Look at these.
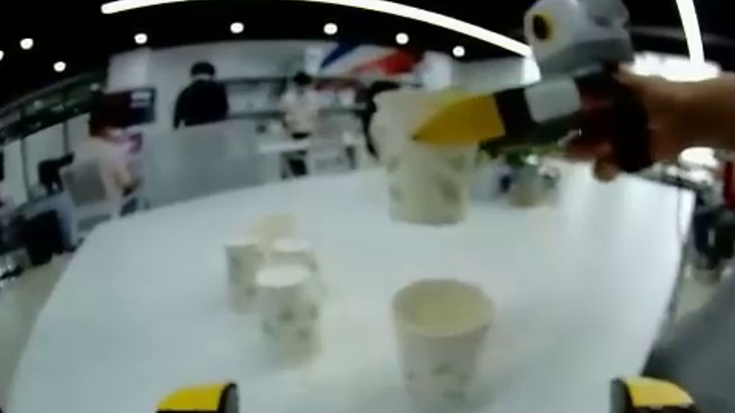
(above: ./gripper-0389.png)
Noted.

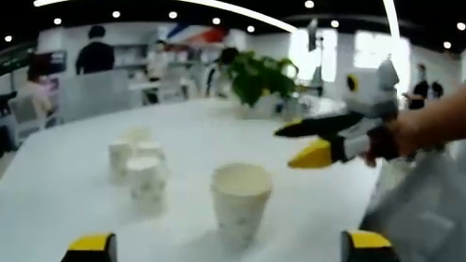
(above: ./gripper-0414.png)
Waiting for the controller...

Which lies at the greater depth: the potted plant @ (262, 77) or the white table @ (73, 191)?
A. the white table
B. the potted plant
B
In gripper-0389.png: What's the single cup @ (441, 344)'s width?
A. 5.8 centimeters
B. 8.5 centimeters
A
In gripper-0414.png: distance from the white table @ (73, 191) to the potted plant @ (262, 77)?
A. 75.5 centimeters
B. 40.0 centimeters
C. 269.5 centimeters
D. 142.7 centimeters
A
